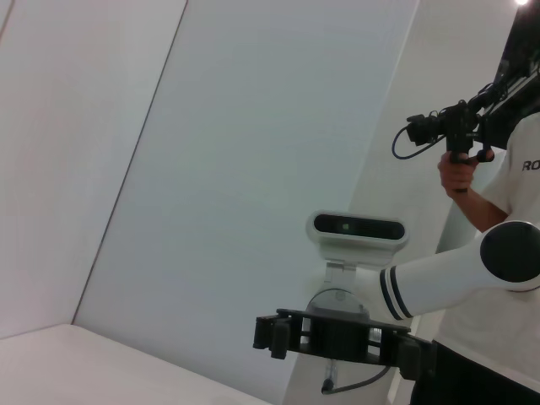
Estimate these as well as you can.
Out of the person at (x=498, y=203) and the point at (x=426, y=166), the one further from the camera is the point at (x=426, y=166).
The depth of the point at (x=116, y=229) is 0.88 meters.
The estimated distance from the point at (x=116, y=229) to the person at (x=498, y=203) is 0.80 meters.
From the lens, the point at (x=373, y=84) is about 0.88 meters away.
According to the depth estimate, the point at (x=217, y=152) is 0.88 meters from the camera.
